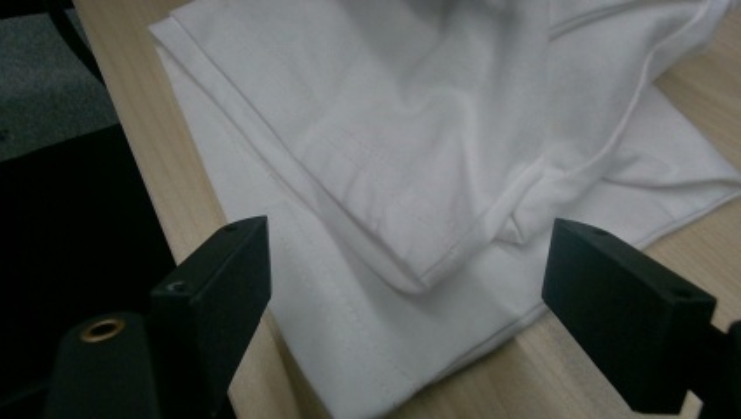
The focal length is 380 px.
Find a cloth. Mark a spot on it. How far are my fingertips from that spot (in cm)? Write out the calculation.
Where the fingertips would meet: at (400, 231), depth ≈ 11.2 cm
Cloth: at (415, 126), depth ≈ 14.7 cm
Ahead = object depth - fingertip depth = 14.7 - 11.2 = 3.5 cm
Right of the fingertips ≈ 0.9 cm
Down from the fingertips ≈ -3.9 cm
Total distance = √(ahead² + right² + down²) = √(3.5² + 0.9² + (-3.9)²) = 5.3 cm
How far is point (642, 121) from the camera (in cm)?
15.3
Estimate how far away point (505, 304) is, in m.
0.11
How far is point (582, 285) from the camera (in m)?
0.07
